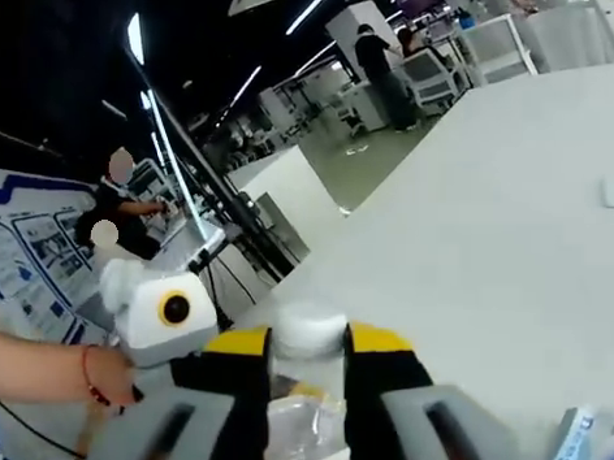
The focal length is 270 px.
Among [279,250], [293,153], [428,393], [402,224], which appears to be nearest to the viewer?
[428,393]

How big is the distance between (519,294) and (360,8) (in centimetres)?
603.6

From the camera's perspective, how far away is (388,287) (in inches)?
12.85

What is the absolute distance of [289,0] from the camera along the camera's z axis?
3.233 metres

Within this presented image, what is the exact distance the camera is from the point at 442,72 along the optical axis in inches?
76.48

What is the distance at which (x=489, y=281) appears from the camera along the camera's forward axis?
0.769ft

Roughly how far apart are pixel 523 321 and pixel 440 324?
8.6cm

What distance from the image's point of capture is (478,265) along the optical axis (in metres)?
0.259

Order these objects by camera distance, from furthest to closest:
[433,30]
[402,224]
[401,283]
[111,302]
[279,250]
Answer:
[433,30] > [279,250] > [402,224] > [401,283] > [111,302]

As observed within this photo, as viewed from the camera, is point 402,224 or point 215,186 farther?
point 215,186

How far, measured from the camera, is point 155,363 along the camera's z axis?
0.157 metres

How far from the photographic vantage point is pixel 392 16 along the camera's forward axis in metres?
4.140

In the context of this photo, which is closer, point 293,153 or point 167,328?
point 167,328

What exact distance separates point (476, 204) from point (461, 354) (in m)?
0.225

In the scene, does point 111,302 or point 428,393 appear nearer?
point 428,393

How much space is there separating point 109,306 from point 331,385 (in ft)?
0.720

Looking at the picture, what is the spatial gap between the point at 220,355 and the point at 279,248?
52.1 cm

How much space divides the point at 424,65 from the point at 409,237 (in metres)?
2.394

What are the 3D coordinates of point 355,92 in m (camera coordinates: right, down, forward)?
(0.725, -2.000, 3.606)

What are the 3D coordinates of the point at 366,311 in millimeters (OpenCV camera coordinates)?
(71, 99, 317)

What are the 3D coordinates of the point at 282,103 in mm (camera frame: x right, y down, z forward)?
(-469, -2464, 4911)

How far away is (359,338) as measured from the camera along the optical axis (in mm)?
100

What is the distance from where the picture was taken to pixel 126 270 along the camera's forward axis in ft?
0.568
